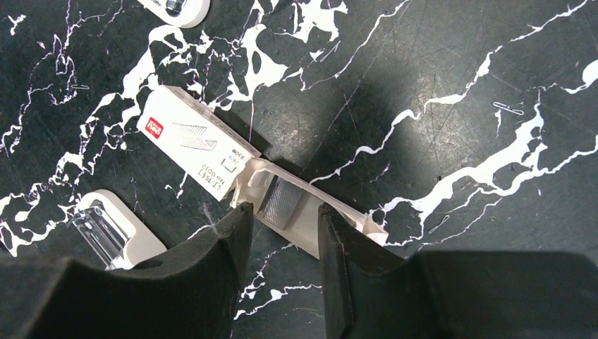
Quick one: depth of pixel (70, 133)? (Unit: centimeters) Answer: Maybe 18.4 cm.
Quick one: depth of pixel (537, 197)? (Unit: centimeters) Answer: Maybe 13.0 cm.
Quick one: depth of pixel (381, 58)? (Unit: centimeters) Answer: Maybe 13.1 cm.
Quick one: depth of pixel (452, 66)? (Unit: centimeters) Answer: Maybe 12.6 cm.
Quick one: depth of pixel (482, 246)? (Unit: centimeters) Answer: Maybe 14.1 cm.
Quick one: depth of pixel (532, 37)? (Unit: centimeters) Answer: Maybe 11.6 cm.
